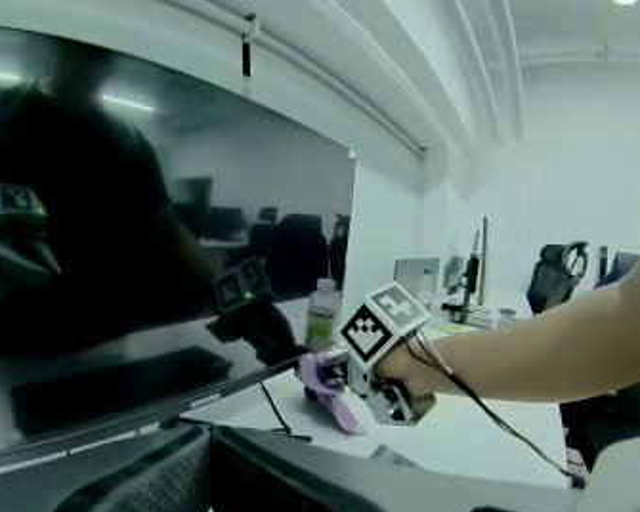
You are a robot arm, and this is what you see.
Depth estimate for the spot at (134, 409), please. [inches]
9.0
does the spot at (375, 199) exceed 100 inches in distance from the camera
No
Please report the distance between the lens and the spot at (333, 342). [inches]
22.9
